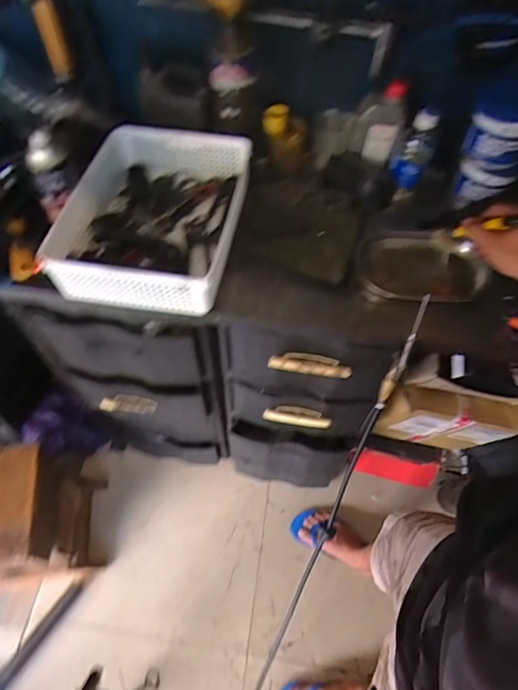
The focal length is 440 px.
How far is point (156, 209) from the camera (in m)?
0.66
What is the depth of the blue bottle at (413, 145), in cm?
77.6
